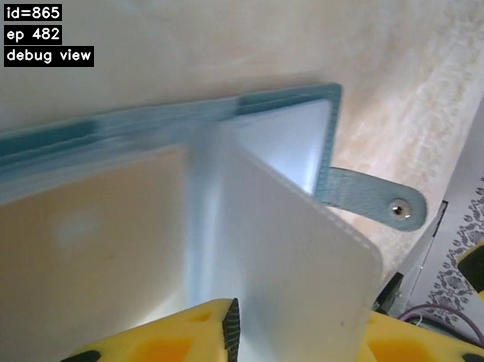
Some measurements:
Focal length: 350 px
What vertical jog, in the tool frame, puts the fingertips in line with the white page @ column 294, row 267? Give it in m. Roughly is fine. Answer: Up: 0.03 meters
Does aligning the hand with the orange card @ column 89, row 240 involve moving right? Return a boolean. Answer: False
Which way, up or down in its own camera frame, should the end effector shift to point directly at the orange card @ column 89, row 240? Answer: Up
